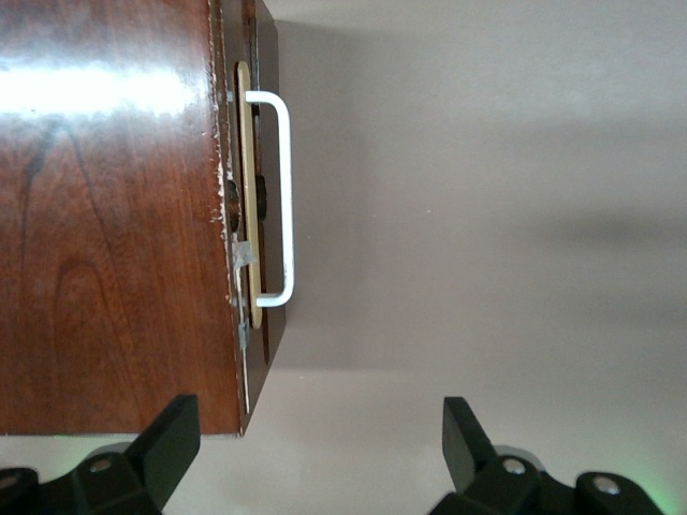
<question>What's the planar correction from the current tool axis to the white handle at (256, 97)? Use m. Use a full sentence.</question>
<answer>To center the white handle at (256, 97) on the tool axis, the gripper moves 0.06 m left and 0.17 m up.</answer>
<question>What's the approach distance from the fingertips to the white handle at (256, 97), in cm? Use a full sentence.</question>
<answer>Only counting the approach direction, the white handle at (256, 97) is forward of the fingertip plane by 15 cm.</answer>
